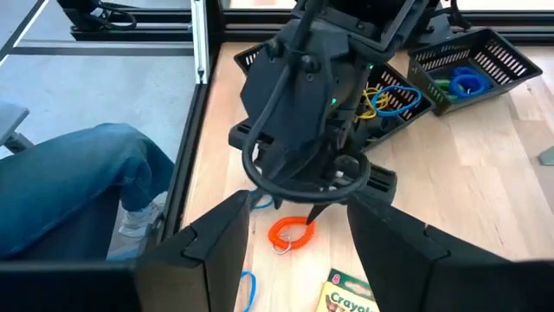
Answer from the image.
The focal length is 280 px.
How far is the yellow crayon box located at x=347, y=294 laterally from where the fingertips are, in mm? right by 69 mm
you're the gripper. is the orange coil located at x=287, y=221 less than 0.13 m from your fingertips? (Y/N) N
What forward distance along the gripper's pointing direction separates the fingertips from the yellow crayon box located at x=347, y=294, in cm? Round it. approximately 14 cm
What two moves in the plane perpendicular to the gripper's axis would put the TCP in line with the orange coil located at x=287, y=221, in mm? right by 4 mm, then down by 150 mm
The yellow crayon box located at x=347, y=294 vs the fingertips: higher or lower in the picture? lower
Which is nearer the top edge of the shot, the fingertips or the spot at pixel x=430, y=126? the spot at pixel x=430, y=126
